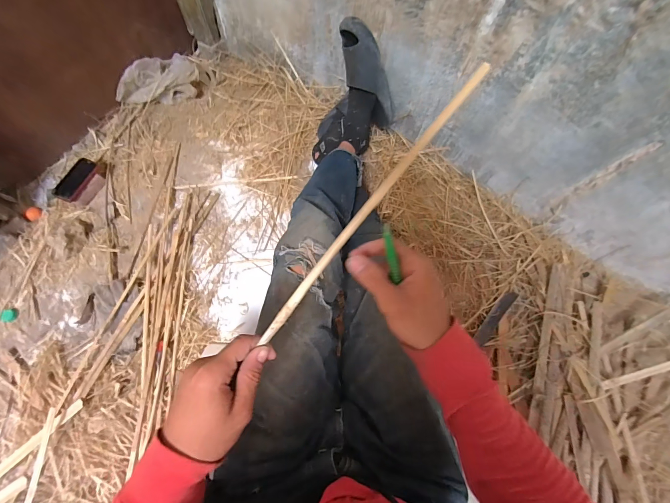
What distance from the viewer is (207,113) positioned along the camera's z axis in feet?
3.46

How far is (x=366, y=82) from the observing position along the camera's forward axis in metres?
0.79

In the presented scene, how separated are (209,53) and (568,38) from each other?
1097 millimetres

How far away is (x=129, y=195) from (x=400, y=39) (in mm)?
878

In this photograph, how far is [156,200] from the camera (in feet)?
3.03

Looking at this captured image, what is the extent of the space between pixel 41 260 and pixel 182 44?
2.783 ft

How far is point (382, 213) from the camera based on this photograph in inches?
36.43

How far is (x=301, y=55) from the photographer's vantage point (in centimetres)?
97.8

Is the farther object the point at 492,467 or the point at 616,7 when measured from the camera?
the point at 616,7

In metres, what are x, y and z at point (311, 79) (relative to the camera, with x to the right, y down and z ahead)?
(-0.078, -0.577, 1.025)

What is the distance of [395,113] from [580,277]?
2.461 ft

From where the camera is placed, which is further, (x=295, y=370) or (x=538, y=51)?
(x=538, y=51)

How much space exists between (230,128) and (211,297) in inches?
22.04

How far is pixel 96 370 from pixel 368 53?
3.336ft

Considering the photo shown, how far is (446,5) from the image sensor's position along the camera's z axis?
653 mm

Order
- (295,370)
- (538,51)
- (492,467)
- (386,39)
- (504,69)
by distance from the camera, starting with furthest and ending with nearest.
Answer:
(386,39) → (504,69) → (538,51) → (295,370) → (492,467)

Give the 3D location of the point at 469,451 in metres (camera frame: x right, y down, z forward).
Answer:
(0.145, 0.216, 0.330)

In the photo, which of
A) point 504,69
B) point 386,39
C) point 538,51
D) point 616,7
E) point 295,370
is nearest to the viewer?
point 295,370

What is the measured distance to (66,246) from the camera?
817mm

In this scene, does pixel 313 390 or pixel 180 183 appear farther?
pixel 180 183

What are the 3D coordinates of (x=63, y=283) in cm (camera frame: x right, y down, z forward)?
(-73.4, 8.7, 82.6)

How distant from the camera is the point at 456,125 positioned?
87.9 centimetres

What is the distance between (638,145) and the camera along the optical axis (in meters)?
0.66
